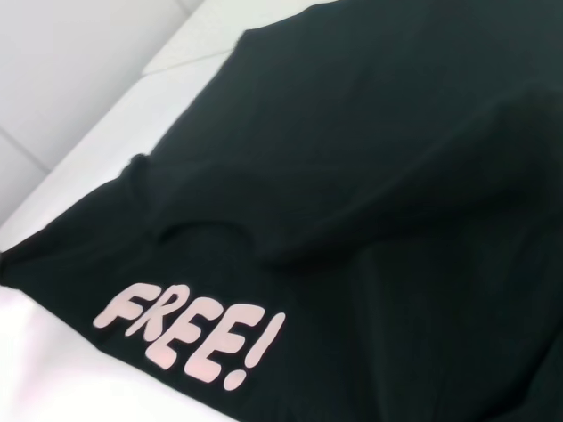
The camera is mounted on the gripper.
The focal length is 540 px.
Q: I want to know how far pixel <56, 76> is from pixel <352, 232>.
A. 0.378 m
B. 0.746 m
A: B.
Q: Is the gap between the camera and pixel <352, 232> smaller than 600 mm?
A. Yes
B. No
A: A.
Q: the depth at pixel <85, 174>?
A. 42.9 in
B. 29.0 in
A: B.
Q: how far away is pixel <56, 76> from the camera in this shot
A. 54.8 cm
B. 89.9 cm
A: B.
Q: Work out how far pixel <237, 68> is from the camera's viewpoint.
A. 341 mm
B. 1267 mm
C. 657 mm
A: C.
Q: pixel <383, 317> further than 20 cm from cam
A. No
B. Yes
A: B.
